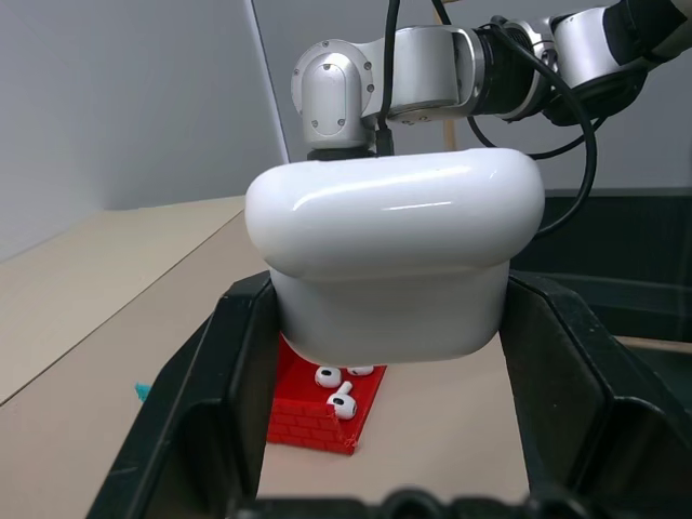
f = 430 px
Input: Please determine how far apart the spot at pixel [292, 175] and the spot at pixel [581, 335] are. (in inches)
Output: 2.1 in
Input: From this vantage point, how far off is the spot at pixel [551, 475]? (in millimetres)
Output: 72 mm
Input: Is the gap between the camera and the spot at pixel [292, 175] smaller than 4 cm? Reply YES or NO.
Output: NO
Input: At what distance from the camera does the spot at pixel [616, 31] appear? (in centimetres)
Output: 27.6 cm
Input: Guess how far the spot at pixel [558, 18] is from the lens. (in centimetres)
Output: 29.6 cm
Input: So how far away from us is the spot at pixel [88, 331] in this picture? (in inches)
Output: 16.4 in
